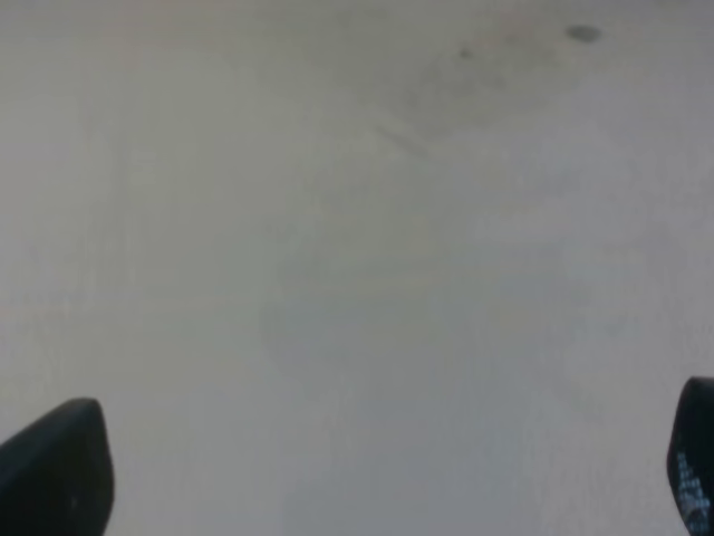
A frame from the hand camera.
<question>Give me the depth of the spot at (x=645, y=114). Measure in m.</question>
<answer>0.477 meters</answer>
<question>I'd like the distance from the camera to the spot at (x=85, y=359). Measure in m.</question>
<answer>0.376 meters</answer>
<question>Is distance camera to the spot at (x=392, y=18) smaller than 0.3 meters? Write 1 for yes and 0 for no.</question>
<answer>0</answer>
